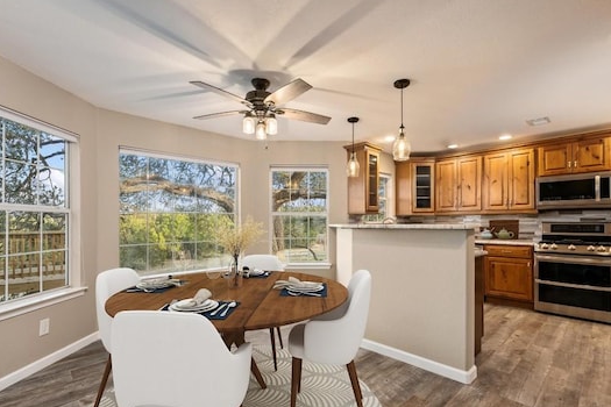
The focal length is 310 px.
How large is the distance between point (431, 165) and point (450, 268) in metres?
3.19

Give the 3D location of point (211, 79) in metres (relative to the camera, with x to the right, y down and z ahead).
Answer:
(-0.76, -1.00, 2.59)

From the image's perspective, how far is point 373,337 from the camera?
2.83 m

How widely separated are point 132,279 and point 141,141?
1848mm

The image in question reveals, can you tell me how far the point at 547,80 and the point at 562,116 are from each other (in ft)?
3.83

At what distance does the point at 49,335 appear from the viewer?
8.57 ft

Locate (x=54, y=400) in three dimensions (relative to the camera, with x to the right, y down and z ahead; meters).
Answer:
(-1.70, 1.34, 2.05)

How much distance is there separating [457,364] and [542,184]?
3.12 meters

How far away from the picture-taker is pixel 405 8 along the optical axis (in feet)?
5.64

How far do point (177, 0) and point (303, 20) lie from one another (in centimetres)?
67

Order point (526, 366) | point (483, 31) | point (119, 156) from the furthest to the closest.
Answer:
1. point (119, 156)
2. point (526, 366)
3. point (483, 31)

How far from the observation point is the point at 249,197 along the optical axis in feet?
14.2

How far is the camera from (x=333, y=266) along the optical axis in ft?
14.4

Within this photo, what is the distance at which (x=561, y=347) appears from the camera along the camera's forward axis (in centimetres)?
281

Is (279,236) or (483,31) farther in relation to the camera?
(279,236)

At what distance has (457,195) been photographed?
16.2ft

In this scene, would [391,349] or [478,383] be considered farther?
[391,349]

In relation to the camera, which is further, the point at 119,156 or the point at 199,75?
the point at 119,156

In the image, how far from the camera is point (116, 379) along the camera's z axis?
1.18 metres

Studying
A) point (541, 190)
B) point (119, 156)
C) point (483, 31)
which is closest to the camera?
point (483, 31)

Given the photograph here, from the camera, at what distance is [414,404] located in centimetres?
196

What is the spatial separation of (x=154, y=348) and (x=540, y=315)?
451cm

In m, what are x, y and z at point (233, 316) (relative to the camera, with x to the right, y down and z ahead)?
(-0.34, 0.54, 1.43)
